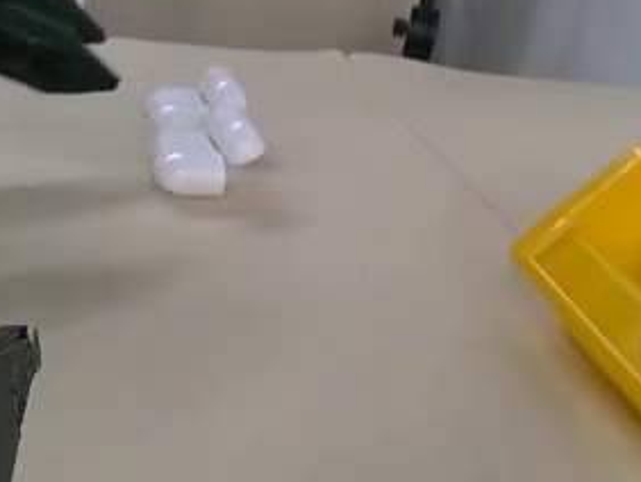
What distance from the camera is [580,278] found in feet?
1.185

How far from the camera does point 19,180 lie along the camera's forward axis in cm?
45.6

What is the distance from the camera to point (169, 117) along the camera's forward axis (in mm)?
501

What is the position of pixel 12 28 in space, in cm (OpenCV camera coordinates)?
(-12.5, -8.6, 36.5)

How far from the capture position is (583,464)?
1.033ft

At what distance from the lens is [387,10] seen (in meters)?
1.030

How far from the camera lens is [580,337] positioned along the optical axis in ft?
1.172

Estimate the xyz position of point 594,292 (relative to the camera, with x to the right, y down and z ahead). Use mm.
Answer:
(108, 20, 354)

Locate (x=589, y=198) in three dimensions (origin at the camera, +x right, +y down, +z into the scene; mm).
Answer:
(110, -17, 371)

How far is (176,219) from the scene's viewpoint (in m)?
0.451

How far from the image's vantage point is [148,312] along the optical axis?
1.194 ft

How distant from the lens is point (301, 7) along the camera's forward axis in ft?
3.285
